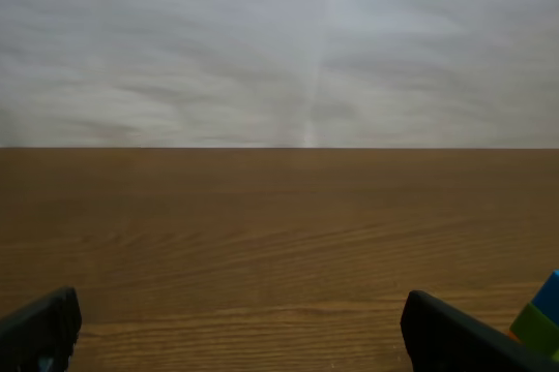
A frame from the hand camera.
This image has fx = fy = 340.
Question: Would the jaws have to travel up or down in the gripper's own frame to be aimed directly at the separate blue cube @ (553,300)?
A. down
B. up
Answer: A

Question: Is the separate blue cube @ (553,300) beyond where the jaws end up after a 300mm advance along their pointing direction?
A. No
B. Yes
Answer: A

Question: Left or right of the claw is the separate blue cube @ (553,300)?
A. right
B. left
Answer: A

